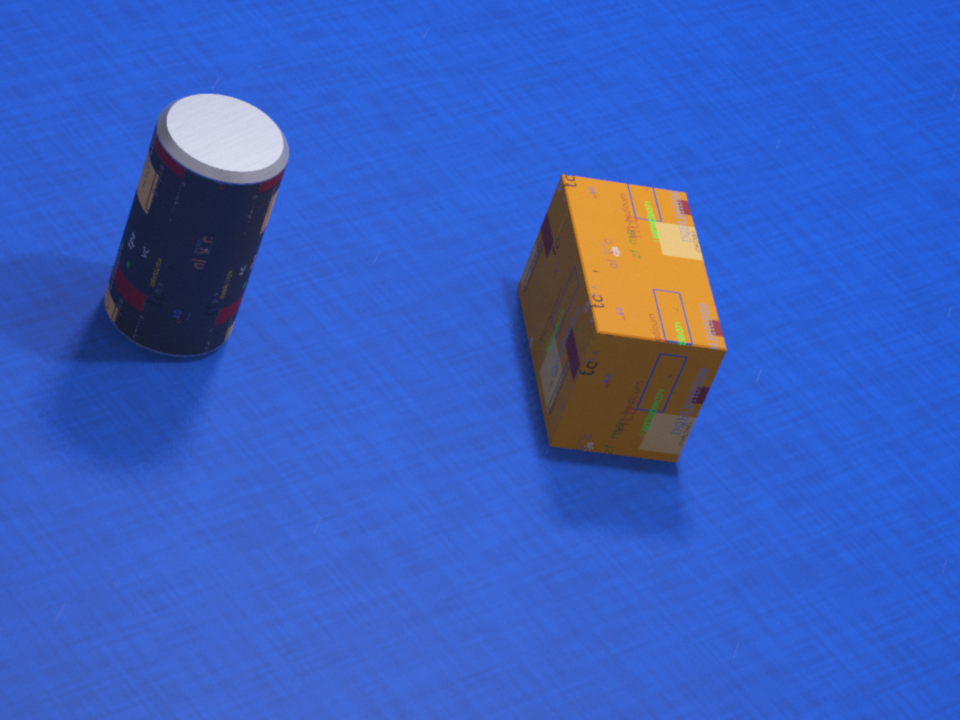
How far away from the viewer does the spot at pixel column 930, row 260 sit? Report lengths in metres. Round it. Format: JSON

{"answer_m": 2.1}

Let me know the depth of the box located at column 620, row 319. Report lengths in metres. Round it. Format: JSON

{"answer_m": 1.8}

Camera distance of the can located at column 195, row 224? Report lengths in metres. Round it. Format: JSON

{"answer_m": 1.8}

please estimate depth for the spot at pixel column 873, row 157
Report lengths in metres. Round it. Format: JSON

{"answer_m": 2.1}

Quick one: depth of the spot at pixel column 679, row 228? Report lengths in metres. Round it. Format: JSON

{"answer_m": 1.9}

